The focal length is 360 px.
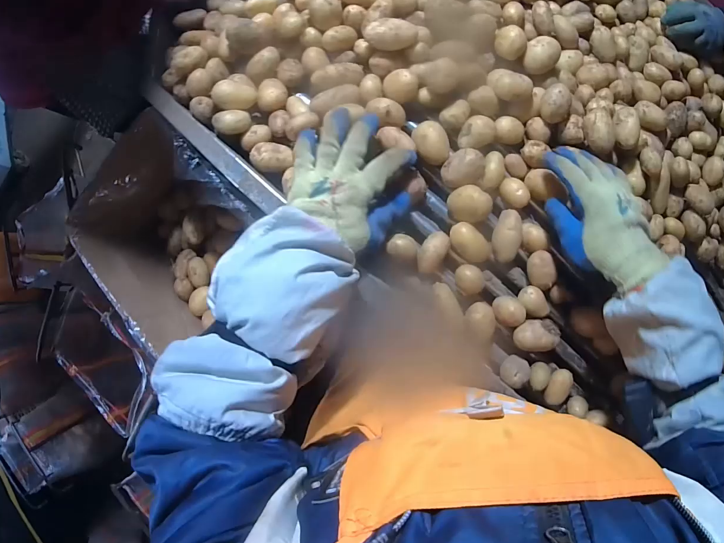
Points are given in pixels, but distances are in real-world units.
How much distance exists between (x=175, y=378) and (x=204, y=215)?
45.5 cm

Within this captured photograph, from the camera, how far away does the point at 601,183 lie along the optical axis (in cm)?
30.8

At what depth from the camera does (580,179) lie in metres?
0.320

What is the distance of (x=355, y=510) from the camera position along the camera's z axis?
0.509 ft

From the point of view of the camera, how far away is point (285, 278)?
0.956 ft

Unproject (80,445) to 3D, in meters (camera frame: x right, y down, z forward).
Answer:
(-0.890, 0.543, 0.777)

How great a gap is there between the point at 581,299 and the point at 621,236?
0.145 metres

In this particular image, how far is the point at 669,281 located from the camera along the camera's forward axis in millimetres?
239

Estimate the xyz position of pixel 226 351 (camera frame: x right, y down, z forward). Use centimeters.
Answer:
(-11.2, 6.6, 27.9)

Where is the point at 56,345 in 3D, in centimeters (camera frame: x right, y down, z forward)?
(-70.3, 17.2, 59.8)

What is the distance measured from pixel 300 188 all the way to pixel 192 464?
0.281m

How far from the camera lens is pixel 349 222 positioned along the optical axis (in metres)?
0.349

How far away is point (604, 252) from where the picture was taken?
0.960ft

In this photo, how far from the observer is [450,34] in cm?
37.8

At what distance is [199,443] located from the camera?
0.230 meters

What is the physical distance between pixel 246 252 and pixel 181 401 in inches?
5.55

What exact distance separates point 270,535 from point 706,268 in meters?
0.700
